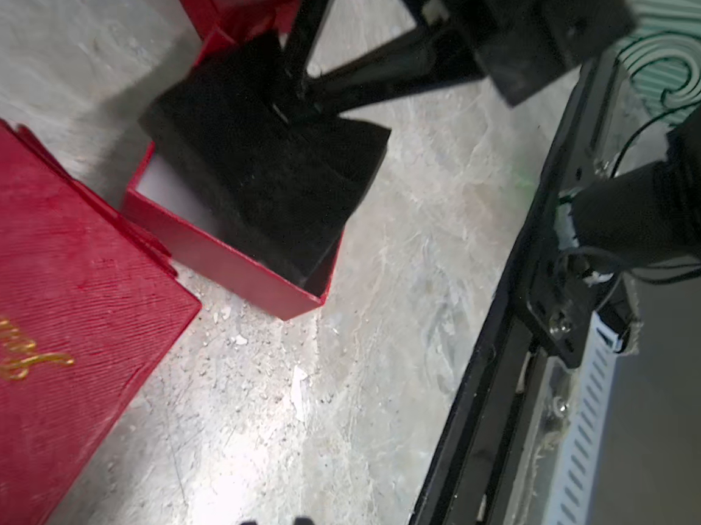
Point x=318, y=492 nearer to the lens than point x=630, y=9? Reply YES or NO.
NO.
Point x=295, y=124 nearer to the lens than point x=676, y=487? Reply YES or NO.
YES.
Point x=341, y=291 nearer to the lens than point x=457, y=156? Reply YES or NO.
YES.
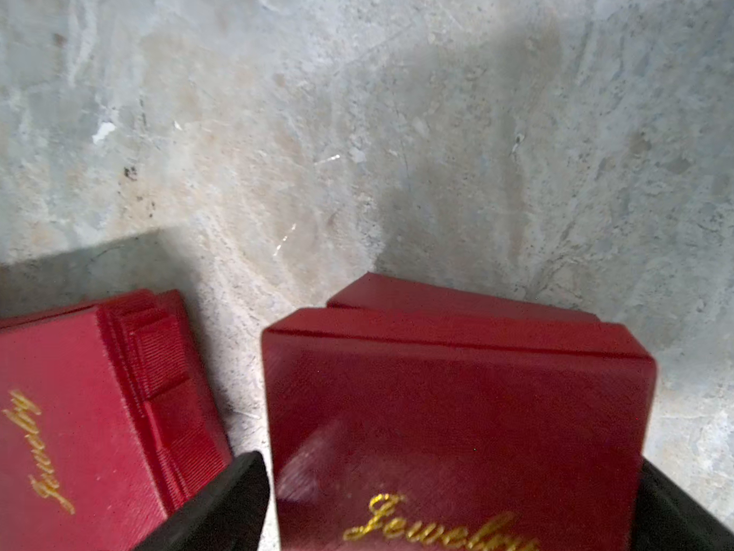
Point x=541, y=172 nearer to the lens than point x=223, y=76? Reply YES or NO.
YES.
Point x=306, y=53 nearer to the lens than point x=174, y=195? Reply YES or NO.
YES.
